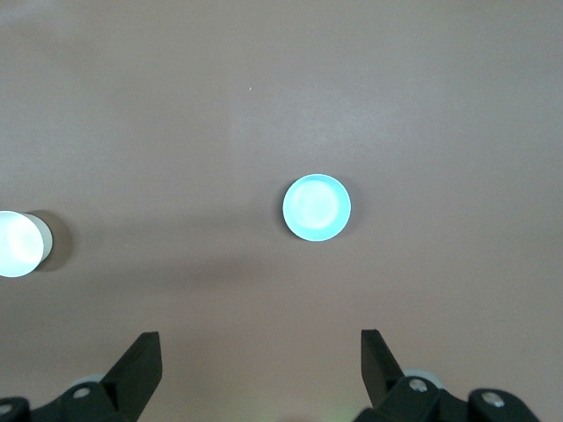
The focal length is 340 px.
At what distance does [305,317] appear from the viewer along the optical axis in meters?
0.677

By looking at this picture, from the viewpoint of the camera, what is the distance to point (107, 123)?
617 mm

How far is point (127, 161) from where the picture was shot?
2.058 feet

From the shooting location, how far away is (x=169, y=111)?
0.615 m

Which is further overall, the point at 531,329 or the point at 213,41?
the point at 531,329

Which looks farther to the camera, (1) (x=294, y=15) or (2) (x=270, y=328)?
(2) (x=270, y=328)

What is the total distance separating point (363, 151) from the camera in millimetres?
630

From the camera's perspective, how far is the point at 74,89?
607 mm

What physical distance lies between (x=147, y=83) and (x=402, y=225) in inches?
21.24

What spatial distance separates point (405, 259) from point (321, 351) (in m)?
0.249

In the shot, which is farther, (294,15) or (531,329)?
(531,329)

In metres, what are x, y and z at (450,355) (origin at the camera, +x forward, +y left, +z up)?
(0.693, -0.343, -0.294)

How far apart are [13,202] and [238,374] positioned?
0.549 m

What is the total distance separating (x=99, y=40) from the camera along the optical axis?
23.44 inches

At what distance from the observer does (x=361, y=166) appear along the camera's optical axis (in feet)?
2.080

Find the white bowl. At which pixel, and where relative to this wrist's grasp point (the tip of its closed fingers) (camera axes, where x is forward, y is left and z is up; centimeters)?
(18, 243), offset (44.6, 46.9, 0.4)

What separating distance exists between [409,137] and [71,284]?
2.319 ft

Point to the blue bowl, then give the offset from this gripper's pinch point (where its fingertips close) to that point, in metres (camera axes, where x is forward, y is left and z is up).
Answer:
(317, 207), offset (0.476, -0.073, 0.068)

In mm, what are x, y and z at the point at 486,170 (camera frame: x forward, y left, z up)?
(637, -382, 78)
